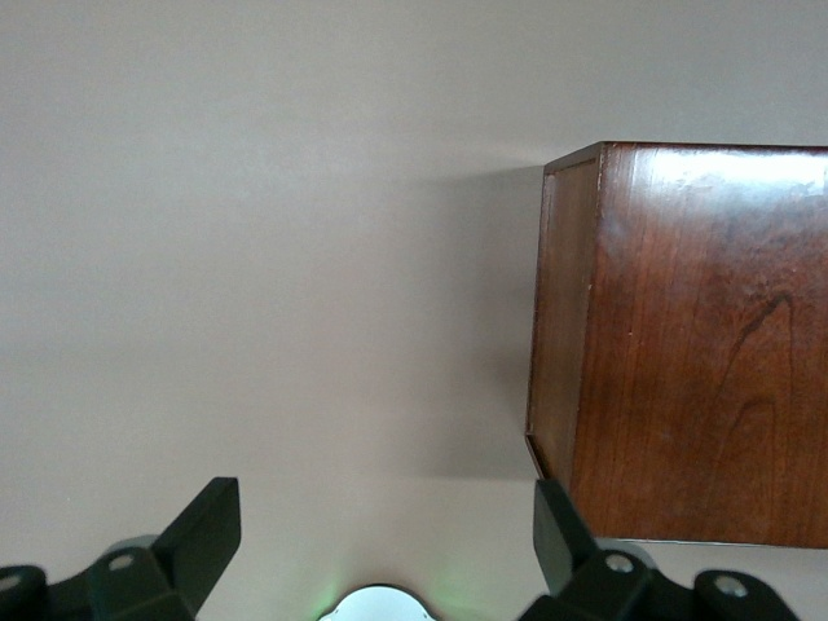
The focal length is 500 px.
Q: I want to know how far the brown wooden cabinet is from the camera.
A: Relative to the camera, the brown wooden cabinet sits at a depth of 16.5 in.
